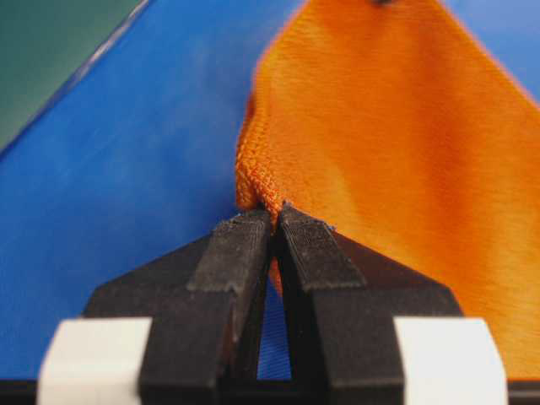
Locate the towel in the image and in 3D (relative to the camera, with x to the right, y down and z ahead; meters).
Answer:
[388,126], at (0.059, -0.033, 0.248)

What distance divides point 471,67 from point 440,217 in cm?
7.6

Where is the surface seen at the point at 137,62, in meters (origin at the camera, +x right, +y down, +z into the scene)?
(-0.065, -0.072, 0.282)

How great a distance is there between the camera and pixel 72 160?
25.5 cm

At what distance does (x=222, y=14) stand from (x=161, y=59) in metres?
0.045

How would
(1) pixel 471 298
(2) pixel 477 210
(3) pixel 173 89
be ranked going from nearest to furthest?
(1) pixel 471 298 < (2) pixel 477 210 < (3) pixel 173 89

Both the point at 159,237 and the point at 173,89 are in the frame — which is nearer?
the point at 159,237

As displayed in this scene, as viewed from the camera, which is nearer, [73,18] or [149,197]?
[149,197]

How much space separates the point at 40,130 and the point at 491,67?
8.65 inches

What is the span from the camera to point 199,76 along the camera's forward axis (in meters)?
0.279

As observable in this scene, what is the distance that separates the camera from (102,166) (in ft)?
0.834

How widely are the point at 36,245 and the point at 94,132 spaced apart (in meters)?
0.062

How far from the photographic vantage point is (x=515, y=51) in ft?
0.953

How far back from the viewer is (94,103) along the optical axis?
0.270m

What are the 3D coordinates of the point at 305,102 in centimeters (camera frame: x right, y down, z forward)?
(2.0, -4.4, 24.2)

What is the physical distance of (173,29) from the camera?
11.53 inches

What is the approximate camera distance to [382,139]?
245 mm

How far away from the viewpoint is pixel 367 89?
251 millimetres
